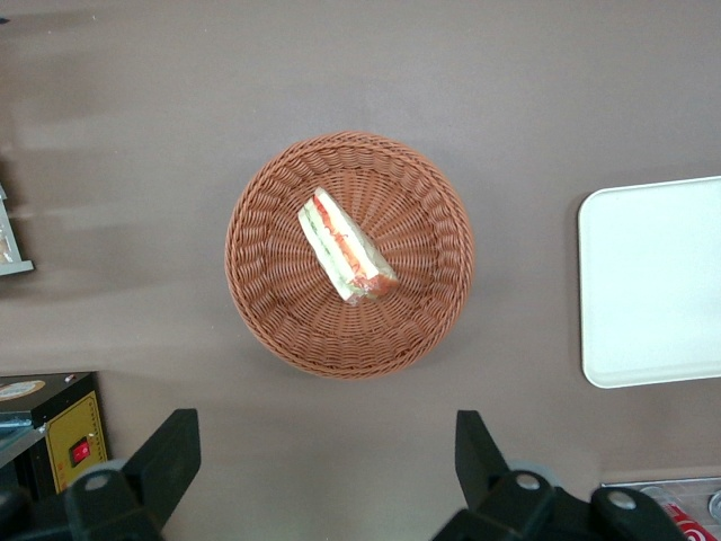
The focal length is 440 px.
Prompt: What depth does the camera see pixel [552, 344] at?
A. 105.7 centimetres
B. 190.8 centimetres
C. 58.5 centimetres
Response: C. 58.5 centimetres

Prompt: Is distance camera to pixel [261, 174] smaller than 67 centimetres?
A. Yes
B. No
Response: A. Yes

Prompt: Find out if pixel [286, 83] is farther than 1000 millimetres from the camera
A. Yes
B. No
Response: B. No

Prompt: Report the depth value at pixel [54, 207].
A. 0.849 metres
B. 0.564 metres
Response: B. 0.564 metres

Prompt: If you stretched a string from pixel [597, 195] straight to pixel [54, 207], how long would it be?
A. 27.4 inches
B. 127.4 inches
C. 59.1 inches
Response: A. 27.4 inches

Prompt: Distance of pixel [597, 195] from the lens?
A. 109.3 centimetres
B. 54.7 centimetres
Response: B. 54.7 centimetres

